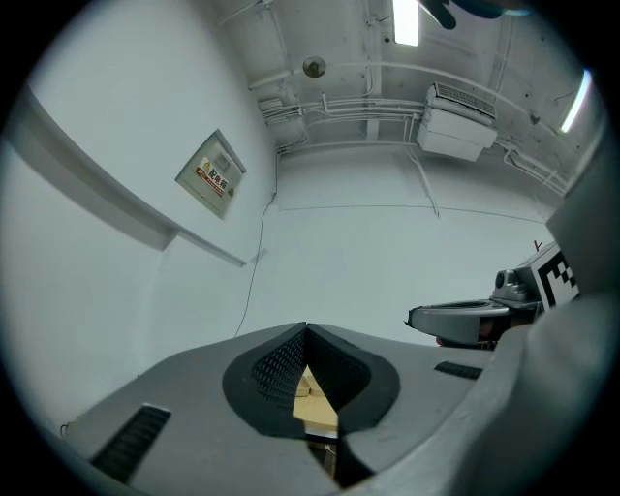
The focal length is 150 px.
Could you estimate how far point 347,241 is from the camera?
1225 millimetres

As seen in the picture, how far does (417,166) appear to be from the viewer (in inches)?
54.32

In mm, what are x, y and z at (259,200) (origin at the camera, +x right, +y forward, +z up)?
(-495, 1369, 482)

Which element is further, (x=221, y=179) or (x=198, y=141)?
(x=221, y=179)

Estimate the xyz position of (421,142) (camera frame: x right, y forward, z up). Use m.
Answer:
(1.283, 1.206, 1.208)

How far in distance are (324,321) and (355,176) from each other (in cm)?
146.5

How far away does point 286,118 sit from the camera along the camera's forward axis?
129.6 centimetres

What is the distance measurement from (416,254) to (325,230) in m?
0.801

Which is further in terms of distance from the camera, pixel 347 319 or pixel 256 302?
pixel 256 302

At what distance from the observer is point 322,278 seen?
45.46 inches

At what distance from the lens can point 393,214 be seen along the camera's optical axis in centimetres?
122.2

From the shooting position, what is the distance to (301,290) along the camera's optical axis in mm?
1152

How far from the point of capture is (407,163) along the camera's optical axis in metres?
1.425

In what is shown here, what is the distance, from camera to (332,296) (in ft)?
3.546

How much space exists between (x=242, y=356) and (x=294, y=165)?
2076 mm

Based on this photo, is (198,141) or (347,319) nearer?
(198,141)

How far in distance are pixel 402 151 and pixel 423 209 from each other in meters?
0.949
